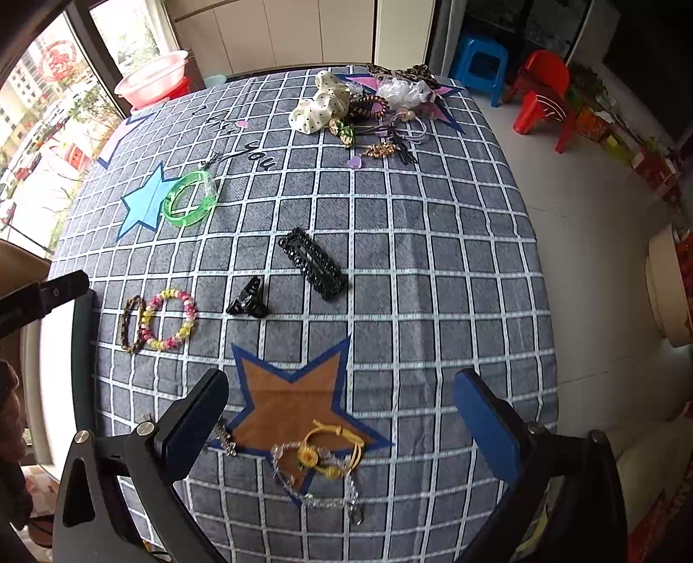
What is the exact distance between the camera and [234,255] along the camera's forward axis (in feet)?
0.838

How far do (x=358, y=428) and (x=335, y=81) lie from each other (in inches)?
15.69

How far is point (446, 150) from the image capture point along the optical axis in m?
0.298

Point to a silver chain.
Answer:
(315, 501)

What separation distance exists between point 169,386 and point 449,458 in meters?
0.279

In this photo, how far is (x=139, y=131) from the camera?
34.8 centimetres

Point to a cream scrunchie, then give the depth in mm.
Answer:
(321, 106), 266 mm

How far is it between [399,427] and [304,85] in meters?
0.504

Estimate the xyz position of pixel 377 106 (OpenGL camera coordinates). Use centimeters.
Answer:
(5.3, 26.0, -29.8)

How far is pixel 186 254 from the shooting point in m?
0.258

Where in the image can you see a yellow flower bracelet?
[331,451]

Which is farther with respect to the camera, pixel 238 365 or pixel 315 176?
pixel 315 176

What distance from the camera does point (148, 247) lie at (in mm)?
263

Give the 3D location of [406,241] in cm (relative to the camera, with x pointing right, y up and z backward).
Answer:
(6.7, 5.4, -25.5)

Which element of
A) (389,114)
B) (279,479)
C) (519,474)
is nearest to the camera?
(519,474)

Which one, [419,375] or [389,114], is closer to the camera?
[419,375]

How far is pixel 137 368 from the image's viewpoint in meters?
0.222

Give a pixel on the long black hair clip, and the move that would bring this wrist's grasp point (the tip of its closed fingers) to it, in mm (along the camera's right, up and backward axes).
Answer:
(313, 263), offset (-26, 66, -118)

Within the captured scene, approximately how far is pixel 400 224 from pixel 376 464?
0.753ft

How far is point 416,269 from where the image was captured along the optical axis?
0.809ft

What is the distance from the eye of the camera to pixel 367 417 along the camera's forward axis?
210mm
